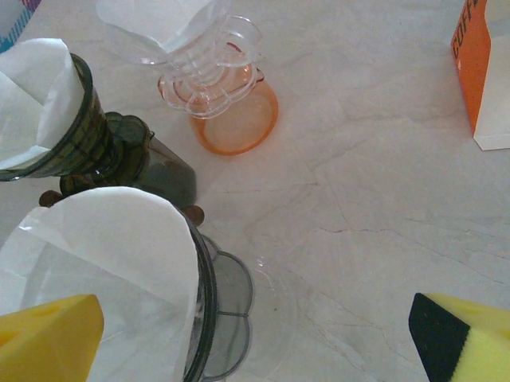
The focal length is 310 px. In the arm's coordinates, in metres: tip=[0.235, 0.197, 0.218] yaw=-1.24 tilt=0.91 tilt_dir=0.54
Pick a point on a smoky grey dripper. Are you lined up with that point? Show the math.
Smoky grey dripper: at (209, 310)
Spot straight below the gripper: (318, 323)
Gap right in the image ≈ -0.024 m
Gap up in the image ≈ 0.002 m
Image right, in the arm's axes = (cos(yaw), sin(yaw)) = (cos(-1.24), sin(-1.24)) = (0.325, -0.946)
Image up, in the arm's axes = (-sin(yaw), cos(yaw)) = (0.946, 0.325)
Move = gap right * image right + gap up * image up = -0.024 * (0.325, -0.946) + 0.002 * (0.946, 0.325) = (-0.006, 0.023) m
Goal = tip + move = (0.235, 0.197) + (-0.006, 0.023) = (0.229, 0.220) m
Distance to move = sqrt((-0.006)^2 + 0.023^2) = 0.024 m
Lined up (within 0.02 m)? 0.024 >= 0.02, so no
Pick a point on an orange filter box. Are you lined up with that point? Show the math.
Orange filter box: at (484, 72)
Spot straight below the gripper: (318, 323)
Gap right in the image ≈ 0.154 m
Gap up in the image ≈ 0.181 m
Image right, in the arm's axes = (cos(yaw), sin(yaw)) = (cos(-1.24), sin(-1.24)) = (0.325, -0.946)
Image up, in the arm's axes = (-sin(yaw), cos(yaw)) = (0.946, 0.325)
Move = gap right * image right + gap up * image up = 0.154 * (0.325, -0.946) + 0.181 * (0.946, 0.325) = (0.221, -0.087) m
Goal = tip + move = (0.235, 0.197) + (0.221, -0.087) = (0.456, 0.110) m
Distance to move = sqrt(0.221^2 + (-0.087)^2) = 0.238 m
Lined up (within 0.02 m)? 0.238 >= 0.02, so no
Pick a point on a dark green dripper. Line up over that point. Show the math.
Dark green dripper: at (96, 152)
Spot straight below the gripper: (318, 323)
Gap right in the image ≈ -0.141 m
Gap up in the image ≈ 0.118 m
Image right, in the arm's axes = (cos(yaw), sin(yaw)) = (cos(-1.24), sin(-1.24)) = (0.325, -0.946)
Image up, in the arm's axes = (-sin(yaw), cos(yaw)) = (0.946, 0.325)
Move = gap right * image right + gap up * image up = -0.141 * (0.325, -0.946) + 0.118 * (0.946, 0.325) = (0.066, 0.172) m
Goal = tip + move = (0.235, 0.197) + (0.066, 0.172) = (0.301, 0.369) m
Distance to move = sqrt(0.066^2 + 0.172^2) = 0.184 m
Already lined up (within 0.02 m)? 0.184 >= 0.02, so no
